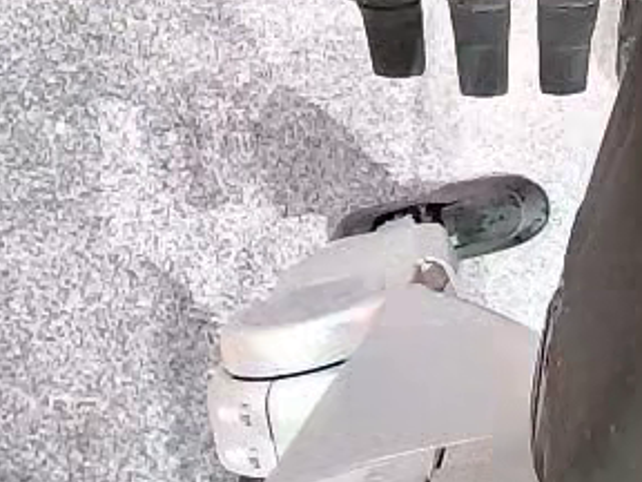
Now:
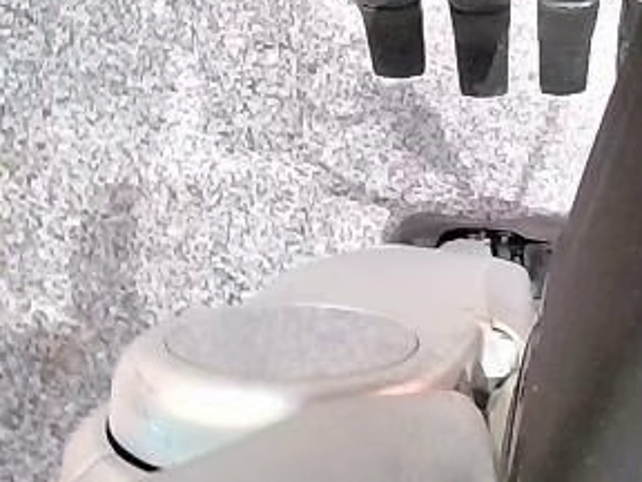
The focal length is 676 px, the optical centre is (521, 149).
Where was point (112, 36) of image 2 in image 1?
[30, 165]
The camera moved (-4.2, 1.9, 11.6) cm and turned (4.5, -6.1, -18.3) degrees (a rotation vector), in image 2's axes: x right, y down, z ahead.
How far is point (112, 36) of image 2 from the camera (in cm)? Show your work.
In image 1: (30, 165)
Lens distortion: small
Corrected for the turn = (30, 165) rotated by (-4.5, 6.1, 18.3) degrees = (143, 81)
Disparity in y = 81 - 36 = 45 px
Pixels from centre = 81 - 149 = -68 px
Depth = (focal length · move down - pixels from centre · move ahead) / disparity = (676 · 1.9 - (-68) · 11.6) / 45 = (1284.4 - (-788.8)) / 45 = 2073.2 / 45 = 46.1 cm
